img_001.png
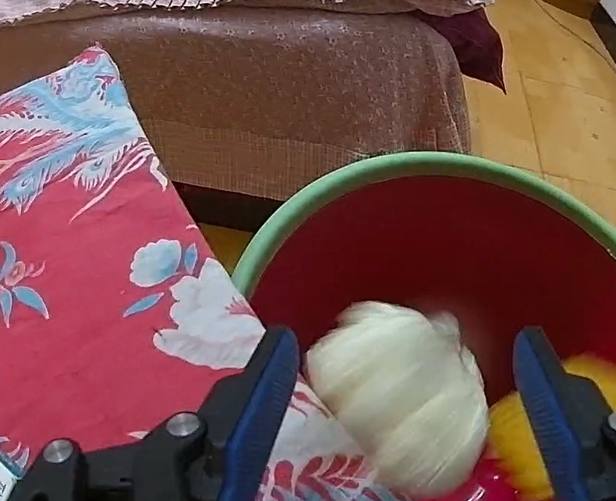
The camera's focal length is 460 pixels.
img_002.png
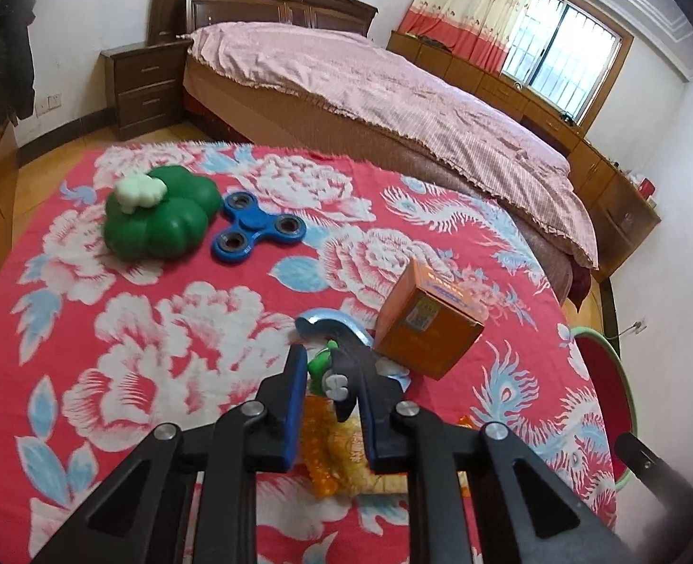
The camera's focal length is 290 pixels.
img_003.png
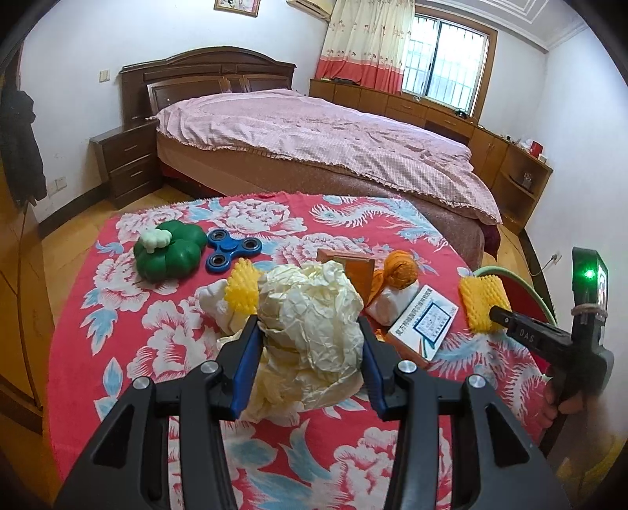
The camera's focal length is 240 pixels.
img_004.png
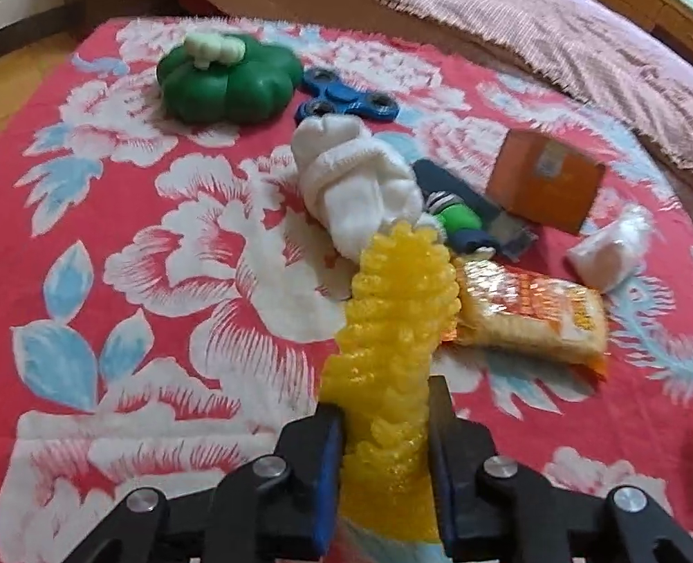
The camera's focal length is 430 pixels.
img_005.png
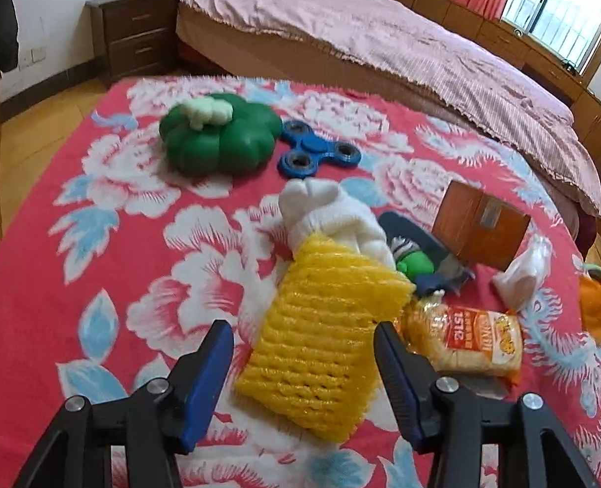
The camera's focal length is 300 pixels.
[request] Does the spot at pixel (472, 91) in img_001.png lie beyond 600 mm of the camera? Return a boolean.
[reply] true
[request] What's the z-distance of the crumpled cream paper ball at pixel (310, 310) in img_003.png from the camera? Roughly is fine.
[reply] Its depth is about 94 mm.
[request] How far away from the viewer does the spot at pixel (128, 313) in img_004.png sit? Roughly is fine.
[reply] I'd estimate 154 mm.
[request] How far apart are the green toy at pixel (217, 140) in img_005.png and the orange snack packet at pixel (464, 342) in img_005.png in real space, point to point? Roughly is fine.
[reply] ~196 mm
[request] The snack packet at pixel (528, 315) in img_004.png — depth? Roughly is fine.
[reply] That's 167 mm.
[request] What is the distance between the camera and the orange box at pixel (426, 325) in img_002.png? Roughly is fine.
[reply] The camera is 141 mm from the orange box at pixel (426, 325) in img_002.png.
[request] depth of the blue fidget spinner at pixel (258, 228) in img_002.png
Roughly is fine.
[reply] Its depth is about 201 mm.
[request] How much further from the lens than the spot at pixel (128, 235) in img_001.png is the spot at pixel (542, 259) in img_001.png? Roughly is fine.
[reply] About 69 mm further away.
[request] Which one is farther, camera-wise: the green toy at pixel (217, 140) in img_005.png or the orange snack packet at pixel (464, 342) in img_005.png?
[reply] The green toy is further away.
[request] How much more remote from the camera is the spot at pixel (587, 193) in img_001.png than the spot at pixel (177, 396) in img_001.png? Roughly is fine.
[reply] 835 mm more distance.
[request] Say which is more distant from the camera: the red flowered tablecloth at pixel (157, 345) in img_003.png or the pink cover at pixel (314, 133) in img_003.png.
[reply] The pink cover, I'd say.
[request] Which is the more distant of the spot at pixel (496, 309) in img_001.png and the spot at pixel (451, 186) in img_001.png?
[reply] I think the spot at pixel (496, 309) in img_001.png.
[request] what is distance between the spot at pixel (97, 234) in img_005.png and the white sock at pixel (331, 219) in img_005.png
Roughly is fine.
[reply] It comes to 142 mm.
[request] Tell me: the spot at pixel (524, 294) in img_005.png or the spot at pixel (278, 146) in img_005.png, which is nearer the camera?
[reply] The nearer one is the spot at pixel (524, 294) in img_005.png.
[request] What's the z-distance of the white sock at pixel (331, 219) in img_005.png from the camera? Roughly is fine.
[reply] Approximately 149 mm.
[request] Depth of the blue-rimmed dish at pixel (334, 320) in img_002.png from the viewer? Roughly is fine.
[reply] Somewhere near 163 mm.
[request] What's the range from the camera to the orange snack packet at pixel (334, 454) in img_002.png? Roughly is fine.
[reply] 119 mm, roughly.
